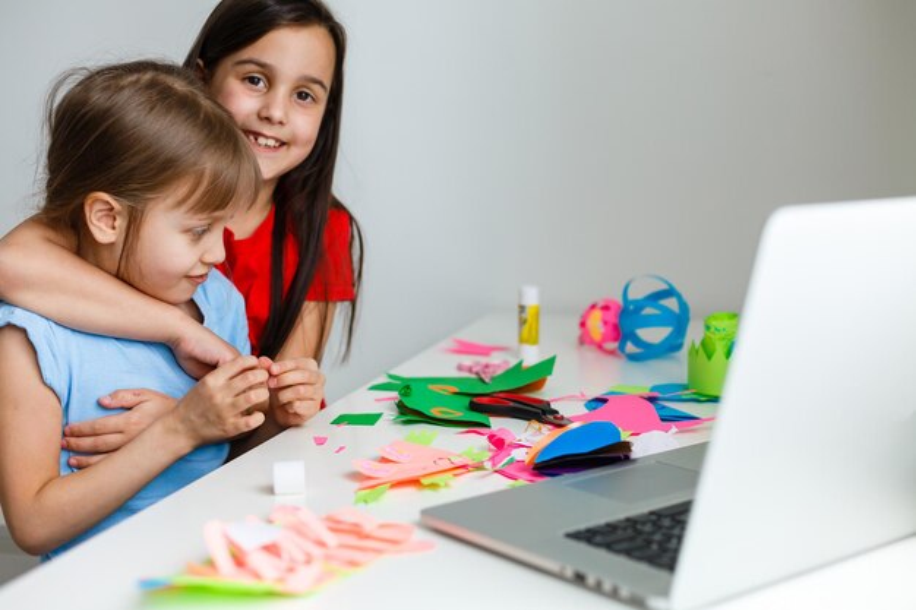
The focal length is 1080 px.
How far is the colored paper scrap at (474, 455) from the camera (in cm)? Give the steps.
Edge pixels: (459, 453), (490, 456)
Real span ≈ 3.0 cm
Apparent span = √((490 − 459)² + (456 − 453)²) = 31 px
Distance from the camera = focal length × real span ÷ apparent span = 1080 × 3.0 ÷ 31 = 104.5 cm
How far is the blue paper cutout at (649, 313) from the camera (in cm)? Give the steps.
Edge pixels: (653, 274), (653, 360)
Real span ≈ 13.3 cm
Apparent span = 360 − 274 = 86 px
Distance from the camera = focal length × real span ÷ apparent span = 1080 × 13.3 ÷ 86 = 167.0 cm
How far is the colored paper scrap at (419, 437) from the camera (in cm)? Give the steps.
Edge pixels: (405, 435), (436, 438)
Real span ≈ 3.2 cm
Apparent span = √((436 − 405)² + (438 − 435)²) = 31 px
Distance from the camera = focal length × real span ÷ apparent span = 1080 × 3.2 ÷ 31 = 111.5 cm
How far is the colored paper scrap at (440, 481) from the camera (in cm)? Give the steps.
Edge pixels: (419, 485), (455, 478)
Real span ≈ 3.2 cm
Apparent span = √((455 − 419)² + (485 − 478)²) = 37 px
Distance from the camera = focal length × real span ÷ apparent span = 1080 × 3.2 ÷ 37 = 93.4 cm
